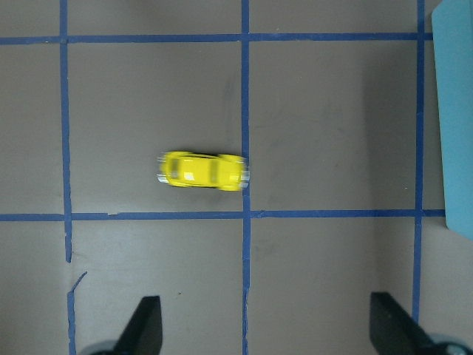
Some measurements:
The move that takes the tool tip to the car, in its own frame, is 8.2 centimeters left, 3.6 centimeters up and 29.5 centimeters forward.
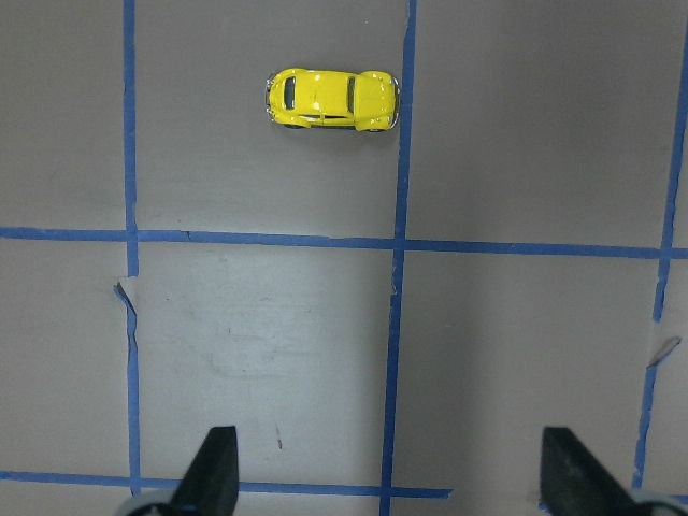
The move that takes the tool tip to the car, in its own frame, is 4.9 centimeters left, 16.1 centimeters up and 26.5 centimeters forward.
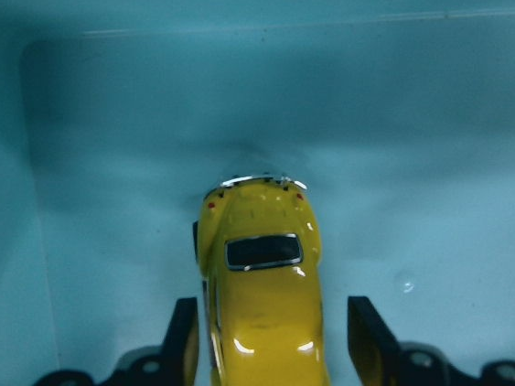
The move that takes the tool tip to the car, in its own frame, is 0.5 centimeters left, 3.0 centimeters up and 0.7 centimeters back.
